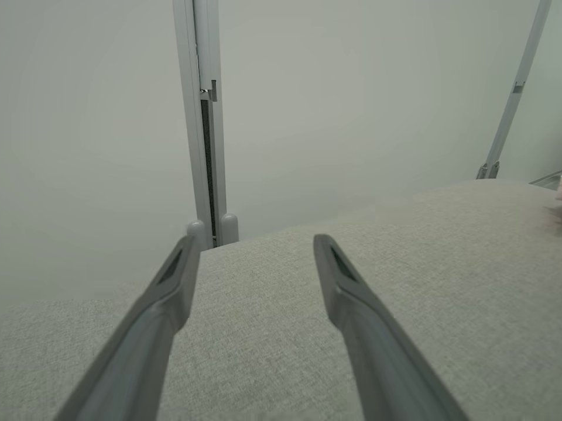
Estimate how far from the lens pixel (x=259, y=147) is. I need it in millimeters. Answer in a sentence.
Seen from the camera, pixel (x=259, y=147) lies at a depth of 600 millimeters.

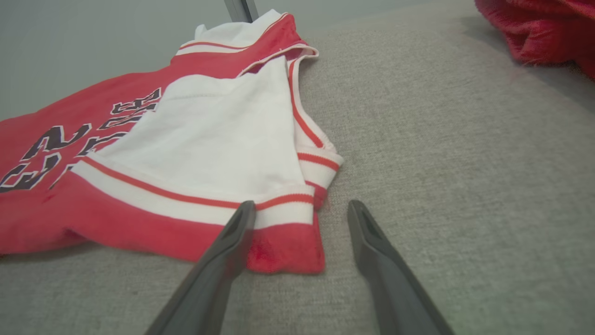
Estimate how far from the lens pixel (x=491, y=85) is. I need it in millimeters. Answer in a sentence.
Seen from the camera, pixel (x=491, y=85) lies at a depth of 126 millimeters.

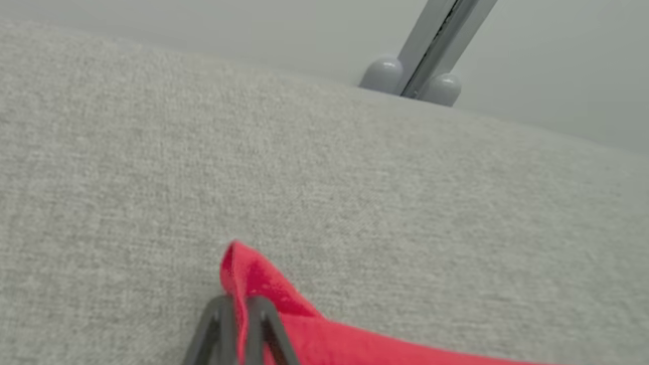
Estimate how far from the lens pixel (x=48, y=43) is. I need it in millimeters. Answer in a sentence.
Seen from the camera, pixel (x=48, y=43) lies at a depth of 167 millimeters.

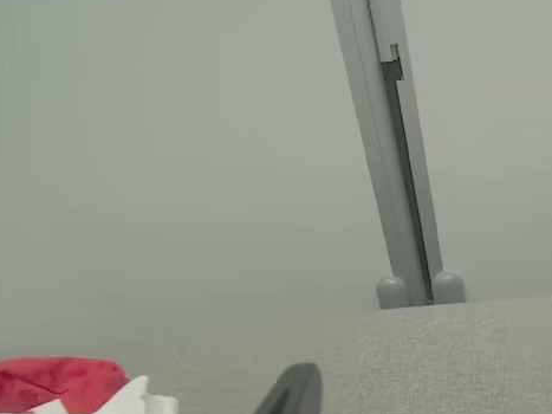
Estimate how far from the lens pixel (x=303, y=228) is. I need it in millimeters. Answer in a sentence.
Seen from the camera, pixel (x=303, y=228) lies at a depth of 752 millimeters.

